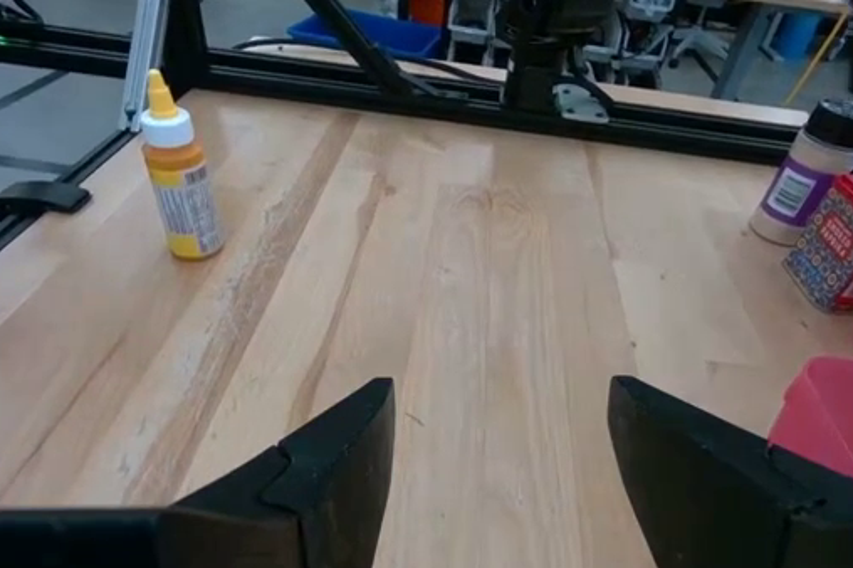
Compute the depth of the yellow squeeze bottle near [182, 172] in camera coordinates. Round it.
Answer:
About 33 cm
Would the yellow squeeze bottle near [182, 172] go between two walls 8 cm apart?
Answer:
Yes
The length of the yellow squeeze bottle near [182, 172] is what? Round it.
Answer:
About 12 cm
